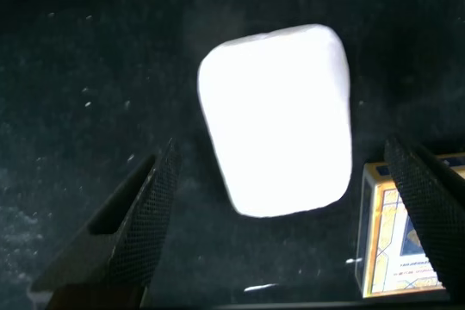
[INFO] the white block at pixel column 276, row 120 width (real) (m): 0.059
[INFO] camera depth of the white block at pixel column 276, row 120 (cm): 11.3
